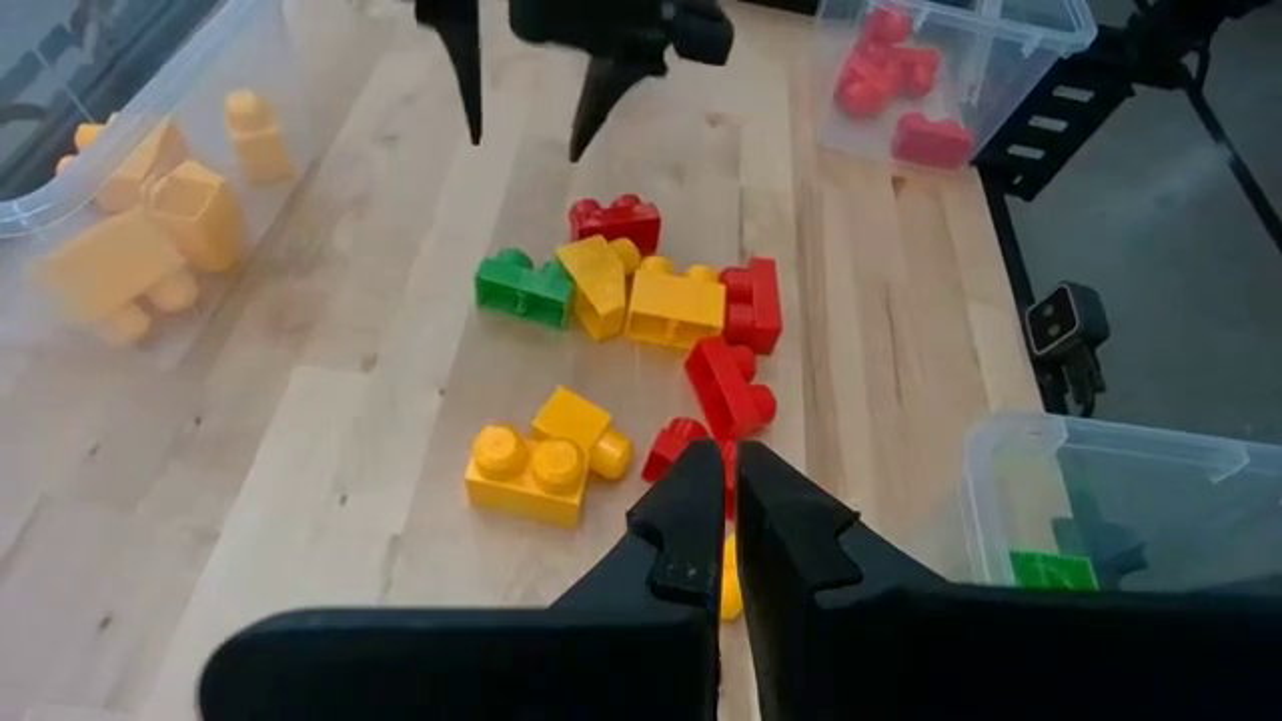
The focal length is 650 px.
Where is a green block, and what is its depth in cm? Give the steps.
Pixel: (523, 291)
Edge pixels: (478, 272), (572, 298)
Size in pixels = √((572 − 478)² + (298 − 272)²) = 98 px
Physical size ≈ 6.5 cm
Depth = focal length × physical size ÷ size in pixels = 650 × 6.5 ÷ 98 = 43.1 cm
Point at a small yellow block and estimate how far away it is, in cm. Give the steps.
Pixel: (527, 473)
Edge pixels: (470, 461), (583, 487)
Size in pixels = √((583 − 470)² + (487 − 461)²) = 116 px
Physical size ≈ 6.2 cm
Depth = focal length × physical size ÷ size in pixels = 650 × 6.2 ÷ 116 = 34.7 cm
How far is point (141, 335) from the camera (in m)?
0.391
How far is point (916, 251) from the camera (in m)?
0.542
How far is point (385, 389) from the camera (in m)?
0.405
